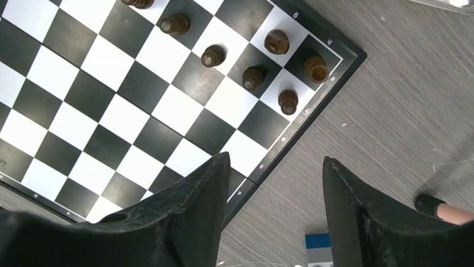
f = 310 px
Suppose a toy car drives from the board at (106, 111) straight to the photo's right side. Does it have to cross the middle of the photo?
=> yes
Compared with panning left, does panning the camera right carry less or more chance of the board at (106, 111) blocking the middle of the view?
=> less
